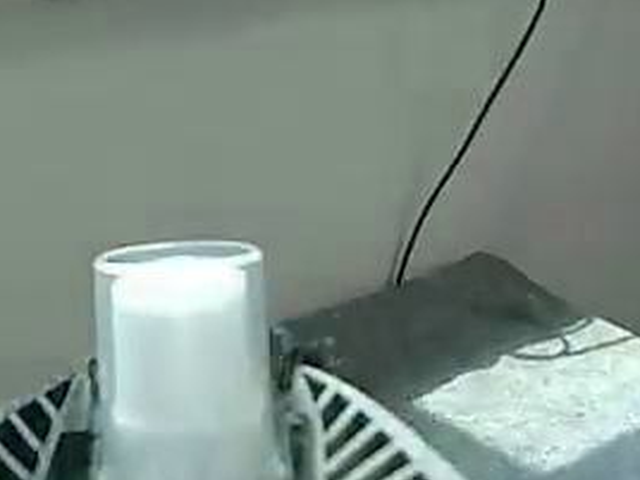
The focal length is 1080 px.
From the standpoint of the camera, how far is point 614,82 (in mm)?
869

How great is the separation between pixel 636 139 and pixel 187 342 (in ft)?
2.784

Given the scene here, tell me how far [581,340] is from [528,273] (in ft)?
0.451

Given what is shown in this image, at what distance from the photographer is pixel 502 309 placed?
2.535 ft

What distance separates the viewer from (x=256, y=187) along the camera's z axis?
636mm

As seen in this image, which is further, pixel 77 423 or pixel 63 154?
pixel 63 154

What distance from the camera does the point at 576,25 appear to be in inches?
31.68

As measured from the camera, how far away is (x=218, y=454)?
0.407 ft

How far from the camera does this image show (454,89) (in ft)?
2.416

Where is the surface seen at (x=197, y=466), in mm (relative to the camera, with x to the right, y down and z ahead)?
(-14, 26, 123)

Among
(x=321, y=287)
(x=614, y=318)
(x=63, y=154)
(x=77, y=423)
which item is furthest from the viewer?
(x=614, y=318)

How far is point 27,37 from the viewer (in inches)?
19.35

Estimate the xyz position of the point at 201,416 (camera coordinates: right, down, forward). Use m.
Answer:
(-0.013, 0.020, 0.124)

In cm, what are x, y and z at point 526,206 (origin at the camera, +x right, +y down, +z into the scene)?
(15.2, -2.5, 84.7)

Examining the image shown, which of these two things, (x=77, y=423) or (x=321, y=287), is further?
(x=321, y=287)

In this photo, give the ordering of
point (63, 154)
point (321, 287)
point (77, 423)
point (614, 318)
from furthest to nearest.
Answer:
1. point (614, 318)
2. point (321, 287)
3. point (63, 154)
4. point (77, 423)

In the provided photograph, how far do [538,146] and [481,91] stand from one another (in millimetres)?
93

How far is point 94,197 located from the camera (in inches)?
21.70

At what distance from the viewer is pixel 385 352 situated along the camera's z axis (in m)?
0.703

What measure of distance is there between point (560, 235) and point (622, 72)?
13.2cm

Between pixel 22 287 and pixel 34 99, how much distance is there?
0.100 m

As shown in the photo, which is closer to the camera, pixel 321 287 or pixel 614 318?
pixel 321 287

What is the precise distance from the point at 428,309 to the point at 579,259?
21.8cm
